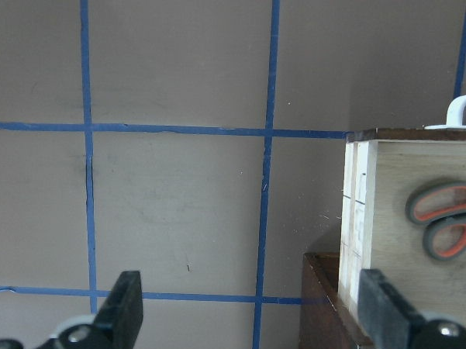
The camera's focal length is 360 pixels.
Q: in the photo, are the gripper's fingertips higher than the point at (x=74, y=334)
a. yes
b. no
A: a
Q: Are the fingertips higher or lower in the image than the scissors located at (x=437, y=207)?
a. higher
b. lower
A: b
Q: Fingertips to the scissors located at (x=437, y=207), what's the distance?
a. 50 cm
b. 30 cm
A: b
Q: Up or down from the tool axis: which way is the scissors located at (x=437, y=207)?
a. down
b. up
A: a
